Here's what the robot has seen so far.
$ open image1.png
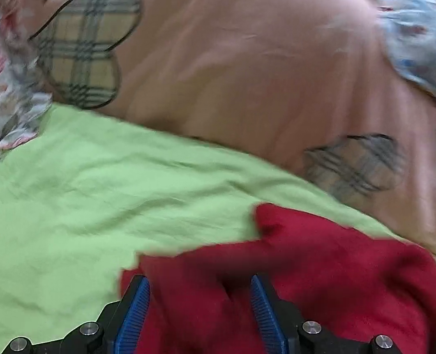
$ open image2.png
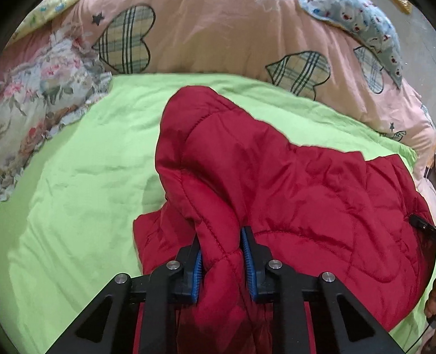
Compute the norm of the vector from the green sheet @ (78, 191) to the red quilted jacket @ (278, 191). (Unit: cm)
28.9 cm
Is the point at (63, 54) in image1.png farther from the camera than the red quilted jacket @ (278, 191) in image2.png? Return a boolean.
true
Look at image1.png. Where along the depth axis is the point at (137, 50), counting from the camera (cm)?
28.9 cm
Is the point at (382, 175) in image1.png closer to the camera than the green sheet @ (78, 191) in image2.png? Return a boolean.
false
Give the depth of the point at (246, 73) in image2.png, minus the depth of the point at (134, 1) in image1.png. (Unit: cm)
15.3 cm
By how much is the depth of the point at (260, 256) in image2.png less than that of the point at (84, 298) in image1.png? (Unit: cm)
10.5 cm
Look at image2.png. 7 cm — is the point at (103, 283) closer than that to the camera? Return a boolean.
false
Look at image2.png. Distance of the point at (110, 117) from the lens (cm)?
32.1 cm
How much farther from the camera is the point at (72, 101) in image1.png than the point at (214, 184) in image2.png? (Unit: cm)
21.9 cm
